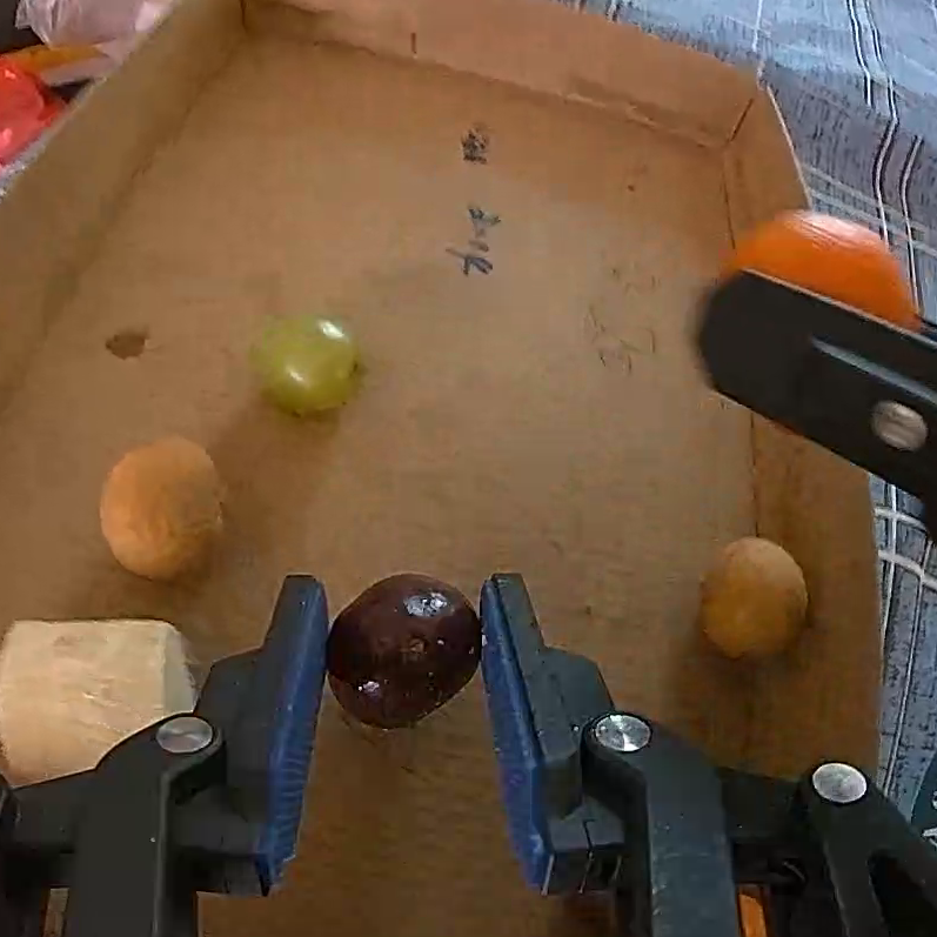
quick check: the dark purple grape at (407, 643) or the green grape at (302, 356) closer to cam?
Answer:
The dark purple grape is closer.
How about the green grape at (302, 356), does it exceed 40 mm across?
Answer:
no
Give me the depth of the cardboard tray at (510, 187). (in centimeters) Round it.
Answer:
I'd say 22 cm.
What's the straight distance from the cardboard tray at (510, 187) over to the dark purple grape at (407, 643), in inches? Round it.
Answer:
Looks like 6 in.
